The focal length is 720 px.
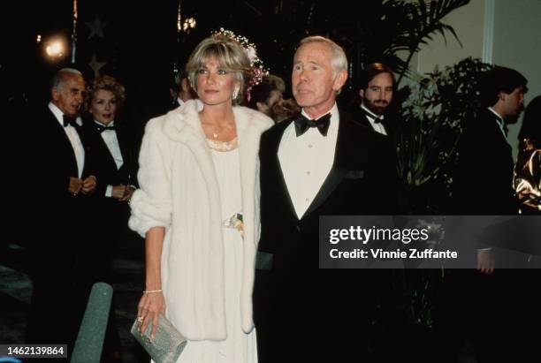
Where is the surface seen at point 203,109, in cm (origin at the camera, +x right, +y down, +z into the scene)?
(-30, -33, 327)

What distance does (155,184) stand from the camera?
3.01m

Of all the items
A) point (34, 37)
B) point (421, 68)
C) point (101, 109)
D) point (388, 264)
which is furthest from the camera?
point (34, 37)

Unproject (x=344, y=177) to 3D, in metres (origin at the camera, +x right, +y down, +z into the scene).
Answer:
(0.32, -0.02, 3.11)

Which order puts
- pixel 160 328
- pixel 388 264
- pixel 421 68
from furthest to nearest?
pixel 421 68 → pixel 388 264 → pixel 160 328

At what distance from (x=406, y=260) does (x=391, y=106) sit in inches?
60.2

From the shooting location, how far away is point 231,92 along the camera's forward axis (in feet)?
10.6

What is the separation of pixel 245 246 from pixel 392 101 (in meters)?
3.71

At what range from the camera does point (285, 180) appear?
3.15 meters

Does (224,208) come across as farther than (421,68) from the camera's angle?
No

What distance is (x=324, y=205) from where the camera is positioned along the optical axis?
3098mm

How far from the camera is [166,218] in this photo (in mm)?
3027

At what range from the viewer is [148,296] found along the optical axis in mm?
3010

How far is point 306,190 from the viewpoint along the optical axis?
316cm

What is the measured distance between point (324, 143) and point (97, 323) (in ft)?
6.19

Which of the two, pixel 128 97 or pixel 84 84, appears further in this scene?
pixel 128 97

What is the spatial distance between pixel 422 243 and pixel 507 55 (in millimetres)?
4612

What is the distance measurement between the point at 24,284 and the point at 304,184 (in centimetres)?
538

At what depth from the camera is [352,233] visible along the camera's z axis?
10.3 feet

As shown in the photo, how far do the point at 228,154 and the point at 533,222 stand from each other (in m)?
2.03

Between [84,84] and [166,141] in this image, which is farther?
[84,84]

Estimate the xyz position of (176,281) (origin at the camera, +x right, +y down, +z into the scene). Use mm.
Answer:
(-402, 427, 3062)

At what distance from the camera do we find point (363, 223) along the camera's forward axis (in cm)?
314
